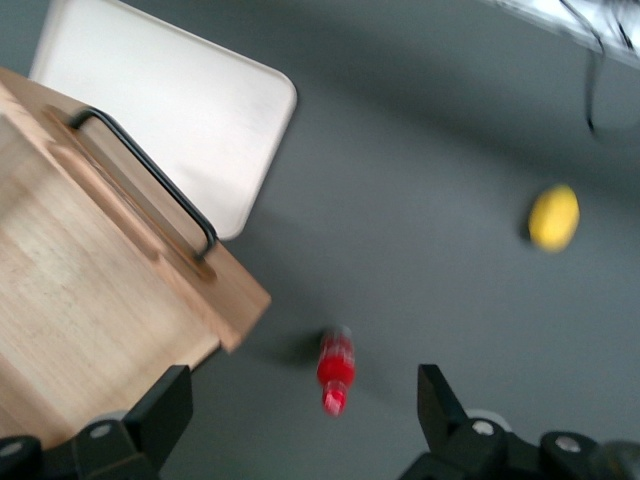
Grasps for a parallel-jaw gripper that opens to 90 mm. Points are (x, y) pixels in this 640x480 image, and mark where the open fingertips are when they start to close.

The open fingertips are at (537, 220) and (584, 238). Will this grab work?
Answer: No

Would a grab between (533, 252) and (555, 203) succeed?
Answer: No

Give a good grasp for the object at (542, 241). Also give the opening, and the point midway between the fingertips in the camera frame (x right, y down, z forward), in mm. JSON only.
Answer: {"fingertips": [[522, 208], [575, 229]], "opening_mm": 89, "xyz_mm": [340, -32, 580]}

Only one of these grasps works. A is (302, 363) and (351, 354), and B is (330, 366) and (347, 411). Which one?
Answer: B

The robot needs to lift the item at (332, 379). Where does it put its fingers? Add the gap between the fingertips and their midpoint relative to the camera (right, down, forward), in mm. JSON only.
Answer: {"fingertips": [[311, 398], [359, 388]], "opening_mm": 61, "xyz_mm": [14, 190, 477]}

